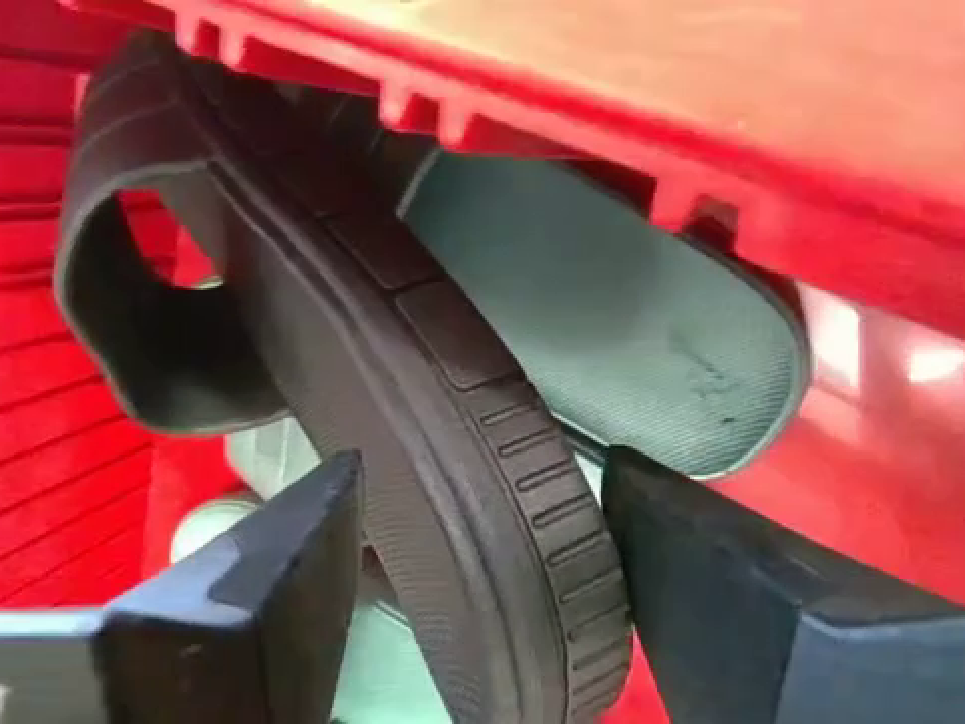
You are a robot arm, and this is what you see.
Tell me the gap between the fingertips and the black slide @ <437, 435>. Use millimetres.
21 millimetres

